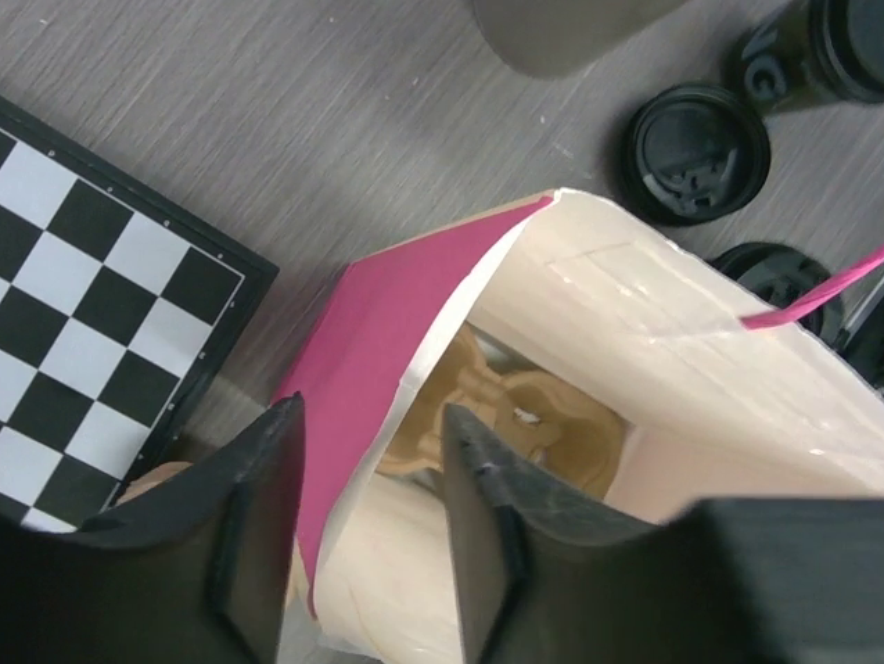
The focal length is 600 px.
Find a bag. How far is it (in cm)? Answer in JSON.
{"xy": [754, 416], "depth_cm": 25.4}
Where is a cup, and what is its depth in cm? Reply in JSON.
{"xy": [836, 51], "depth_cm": 33.4}
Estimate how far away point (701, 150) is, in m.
0.402
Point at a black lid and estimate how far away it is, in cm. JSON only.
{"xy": [697, 160], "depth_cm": 40.2}
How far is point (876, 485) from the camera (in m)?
0.229
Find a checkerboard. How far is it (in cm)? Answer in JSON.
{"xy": [24, 304], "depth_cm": 33.5}
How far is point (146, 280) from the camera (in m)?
0.348
